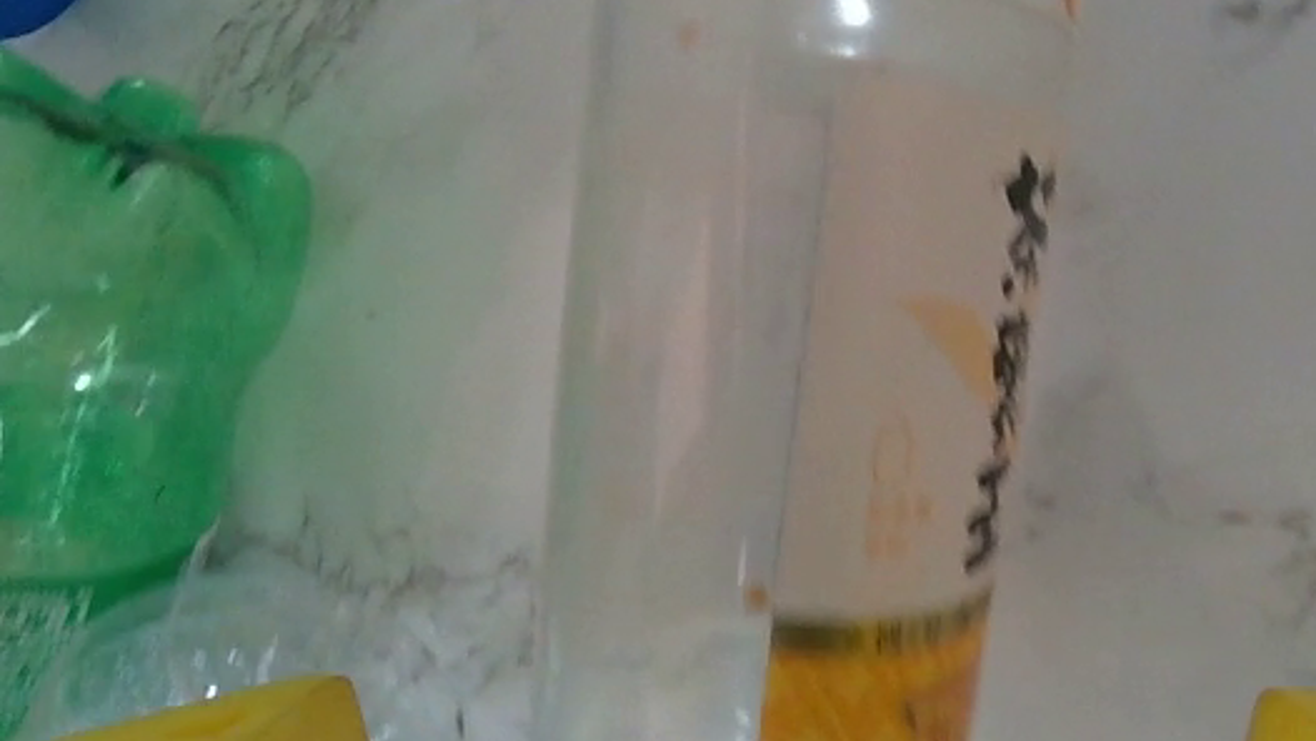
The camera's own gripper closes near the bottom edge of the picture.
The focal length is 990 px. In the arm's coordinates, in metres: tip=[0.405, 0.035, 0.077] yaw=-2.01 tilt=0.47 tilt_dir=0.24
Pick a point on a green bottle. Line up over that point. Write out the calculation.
Green bottle: at (153, 234)
Where the gripper would land: (835, 693)
Offset right in the image ~ -0.107 m
Offset up in the image ~ 0.050 m
Image right, in the arm's axes = (cos(yaw), sin(yaw)) = (cos(-2.01), sin(-2.01)) = (-0.425, -0.905)
Image up, in the arm's axes = (-sin(yaw), cos(yaw)) = (0.905, -0.425)
Move = offset right * image right + offset up * image up = -0.107 * (-0.425, -0.905) + 0.050 * (0.905, -0.425) = (0.091, 0.076) m
Goal = tip + move = (0.405, 0.035) + (0.091, 0.076) = (0.496, 0.111) m
Distance to move = sqrt(0.091**2 + 0.076**2) = 0.119 m
Lined up already (within 0.02 m)? 0.119 >= 0.02, so no
